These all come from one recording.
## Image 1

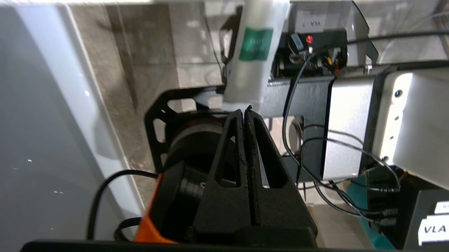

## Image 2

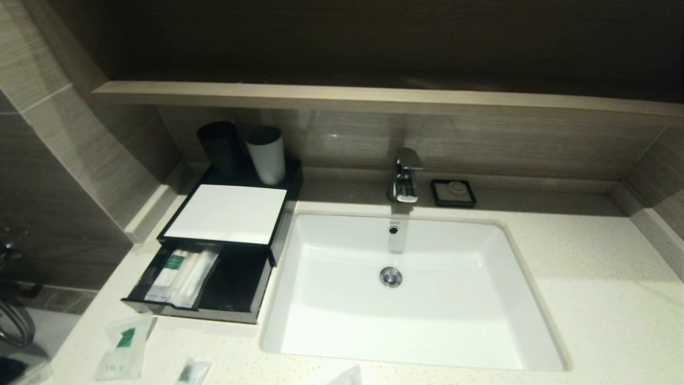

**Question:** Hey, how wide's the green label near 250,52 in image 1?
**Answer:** ~2.4 cm

